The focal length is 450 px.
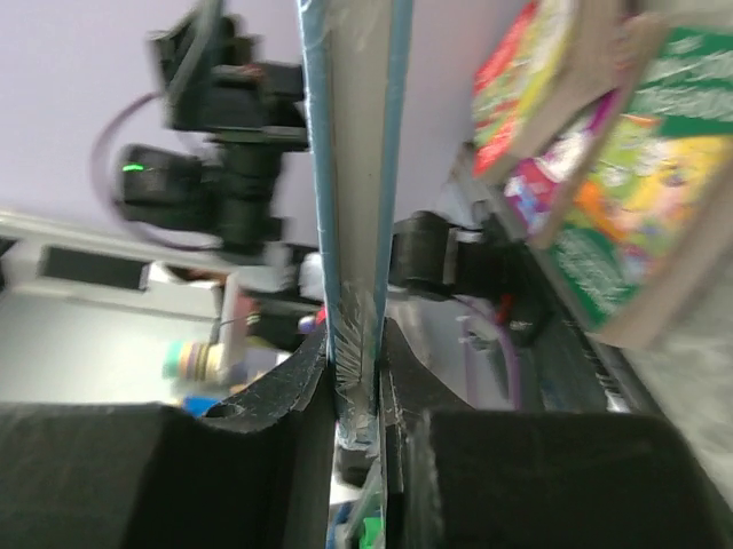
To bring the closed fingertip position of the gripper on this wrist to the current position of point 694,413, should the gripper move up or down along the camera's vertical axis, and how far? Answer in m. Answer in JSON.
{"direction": "down", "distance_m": 0.070}

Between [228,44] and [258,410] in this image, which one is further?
[228,44]

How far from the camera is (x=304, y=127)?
1.115 feet

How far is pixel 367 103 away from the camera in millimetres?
64

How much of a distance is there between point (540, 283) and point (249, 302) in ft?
2.623

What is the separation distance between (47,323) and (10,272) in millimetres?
529

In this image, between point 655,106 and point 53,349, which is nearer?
point 655,106

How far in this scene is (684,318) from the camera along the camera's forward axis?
295 millimetres

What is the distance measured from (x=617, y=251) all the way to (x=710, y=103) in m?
0.107

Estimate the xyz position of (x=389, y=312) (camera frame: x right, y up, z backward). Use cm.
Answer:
(2.6, -7.3, -81.2)

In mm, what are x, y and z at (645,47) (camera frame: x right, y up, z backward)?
(203, 169, -334)

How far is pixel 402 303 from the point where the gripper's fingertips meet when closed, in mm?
678

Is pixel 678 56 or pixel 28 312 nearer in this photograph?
pixel 678 56

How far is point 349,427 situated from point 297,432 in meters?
0.058

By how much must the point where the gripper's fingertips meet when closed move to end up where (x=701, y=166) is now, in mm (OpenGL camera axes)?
(202, 82, -118)

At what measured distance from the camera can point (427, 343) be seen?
739mm

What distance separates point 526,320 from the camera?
1.512 ft

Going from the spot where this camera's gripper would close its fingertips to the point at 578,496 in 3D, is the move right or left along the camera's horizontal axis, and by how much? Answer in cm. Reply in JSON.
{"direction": "right", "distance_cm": 1.9}

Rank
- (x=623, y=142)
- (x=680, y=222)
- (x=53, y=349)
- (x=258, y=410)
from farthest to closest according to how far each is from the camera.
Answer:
(x=53, y=349) → (x=623, y=142) → (x=680, y=222) → (x=258, y=410)

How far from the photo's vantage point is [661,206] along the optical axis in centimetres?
29.3

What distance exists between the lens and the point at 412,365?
0.327 ft

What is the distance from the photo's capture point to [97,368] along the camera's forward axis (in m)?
2.831

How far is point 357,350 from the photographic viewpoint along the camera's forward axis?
0.331ft

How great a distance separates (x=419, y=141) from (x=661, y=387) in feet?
1.755

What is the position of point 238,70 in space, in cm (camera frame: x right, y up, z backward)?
(-10.4, 15.4, -34.0)

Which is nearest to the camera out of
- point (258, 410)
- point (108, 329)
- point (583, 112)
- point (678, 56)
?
point (258, 410)

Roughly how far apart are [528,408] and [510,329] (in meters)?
0.089
